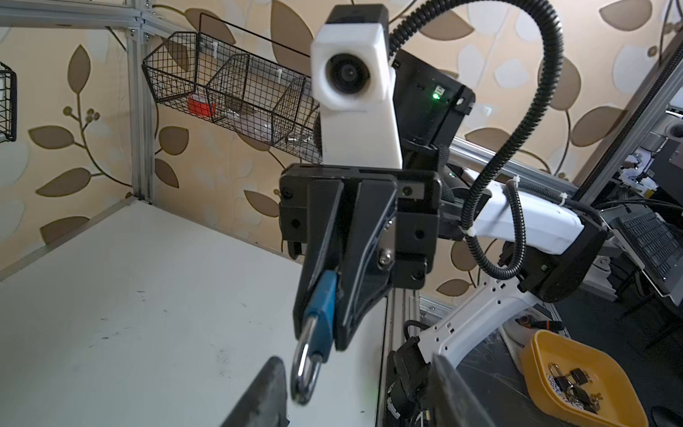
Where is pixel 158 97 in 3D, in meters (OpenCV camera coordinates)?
(-0.347, -0.208, 0.587)

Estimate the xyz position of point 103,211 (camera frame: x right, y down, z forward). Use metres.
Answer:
(-0.575, -0.006, 0.766)

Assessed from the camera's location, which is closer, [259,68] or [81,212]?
[259,68]

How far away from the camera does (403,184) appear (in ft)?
0.591

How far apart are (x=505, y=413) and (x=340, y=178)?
2.332 feet

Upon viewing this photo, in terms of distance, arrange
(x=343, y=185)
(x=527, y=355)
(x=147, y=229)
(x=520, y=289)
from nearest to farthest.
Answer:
(x=343, y=185) → (x=520, y=289) → (x=527, y=355) → (x=147, y=229)

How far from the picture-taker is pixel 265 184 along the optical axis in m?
0.815

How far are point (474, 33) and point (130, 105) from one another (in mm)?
790

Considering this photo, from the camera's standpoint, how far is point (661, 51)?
0.501 meters

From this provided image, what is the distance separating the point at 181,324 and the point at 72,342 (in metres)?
0.153

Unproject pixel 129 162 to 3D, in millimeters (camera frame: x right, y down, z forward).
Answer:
(-547, -125, 810)

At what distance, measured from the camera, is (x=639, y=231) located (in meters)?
0.580

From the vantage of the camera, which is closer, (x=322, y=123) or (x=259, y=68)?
(x=322, y=123)

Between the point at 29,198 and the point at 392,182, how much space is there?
2.482 feet

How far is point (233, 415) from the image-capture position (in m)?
0.074

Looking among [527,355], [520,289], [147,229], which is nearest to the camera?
[520,289]

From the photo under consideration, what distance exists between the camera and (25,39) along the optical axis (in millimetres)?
504

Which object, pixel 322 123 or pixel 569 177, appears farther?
pixel 569 177

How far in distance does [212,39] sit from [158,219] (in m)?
0.434

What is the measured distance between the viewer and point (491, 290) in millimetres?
460

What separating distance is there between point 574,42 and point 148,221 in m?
0.998

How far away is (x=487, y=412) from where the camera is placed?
0.624m

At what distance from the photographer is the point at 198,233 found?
79.7 cm
